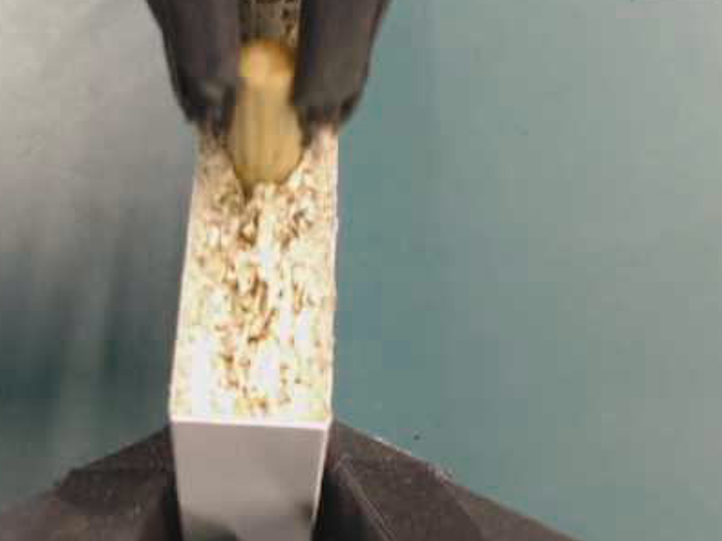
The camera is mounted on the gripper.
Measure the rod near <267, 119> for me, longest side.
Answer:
~1.4 centimeters
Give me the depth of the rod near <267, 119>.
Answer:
~11.7 centimeters
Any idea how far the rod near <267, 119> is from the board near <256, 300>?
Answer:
~1.8 centimeters
